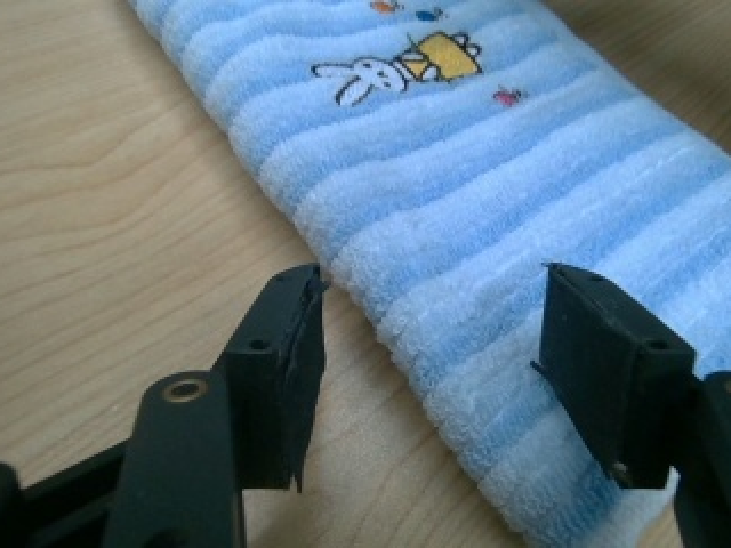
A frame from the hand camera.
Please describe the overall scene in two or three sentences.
A blue striped towel with an embroidered white rabbit lies across a light wood-grain surface. Two black gripper fingers extend into the lower part of the view, one on each side.
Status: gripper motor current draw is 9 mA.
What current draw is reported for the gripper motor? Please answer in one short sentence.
The reported gripper motor current draw is 9 mA.
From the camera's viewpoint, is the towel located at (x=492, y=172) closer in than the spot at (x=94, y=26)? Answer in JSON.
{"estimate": true}
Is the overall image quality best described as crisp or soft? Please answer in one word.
Soft
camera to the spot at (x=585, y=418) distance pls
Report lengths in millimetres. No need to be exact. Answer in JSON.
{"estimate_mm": 81}
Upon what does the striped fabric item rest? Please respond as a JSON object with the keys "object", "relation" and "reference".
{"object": "blue striped towel", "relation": "on", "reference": "wood-grain surface"}
